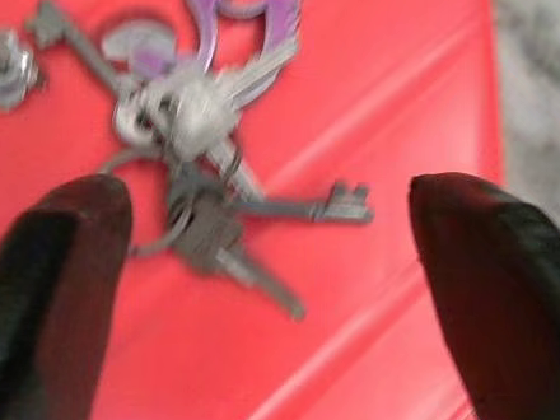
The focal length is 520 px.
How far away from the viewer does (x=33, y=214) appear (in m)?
0.071

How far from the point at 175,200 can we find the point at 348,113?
6.5 centimetres

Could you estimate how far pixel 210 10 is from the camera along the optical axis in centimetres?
16.9

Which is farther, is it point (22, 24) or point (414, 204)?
point (22, 24)

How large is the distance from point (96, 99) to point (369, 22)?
0.324 ft

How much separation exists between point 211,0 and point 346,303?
109 mm

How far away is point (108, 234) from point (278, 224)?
8.7cm

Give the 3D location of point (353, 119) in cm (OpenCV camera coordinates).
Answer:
(2.4, -3.1, 17.3)

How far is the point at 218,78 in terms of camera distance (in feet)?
0.534

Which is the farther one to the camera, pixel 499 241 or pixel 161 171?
pixel 161 171

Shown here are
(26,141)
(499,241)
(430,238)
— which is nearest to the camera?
(499,241)

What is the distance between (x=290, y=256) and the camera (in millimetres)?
162

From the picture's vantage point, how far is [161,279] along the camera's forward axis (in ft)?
0.513

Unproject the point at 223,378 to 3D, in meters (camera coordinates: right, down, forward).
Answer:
(-0.018, 0.051, 0.155)

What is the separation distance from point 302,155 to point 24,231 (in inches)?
4.35

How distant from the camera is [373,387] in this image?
0.163 meters

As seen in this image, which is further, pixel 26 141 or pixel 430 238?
pixel 26 141

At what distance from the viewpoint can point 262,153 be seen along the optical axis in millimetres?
165

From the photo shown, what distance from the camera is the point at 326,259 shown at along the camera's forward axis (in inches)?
6.45

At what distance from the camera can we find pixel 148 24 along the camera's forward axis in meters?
0.168

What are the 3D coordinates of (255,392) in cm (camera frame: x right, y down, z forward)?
(-0.8, 5.5, 15.6)

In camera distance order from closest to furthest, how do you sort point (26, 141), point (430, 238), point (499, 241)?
point (499, 241)
point (430, 238)
point (26, 141)
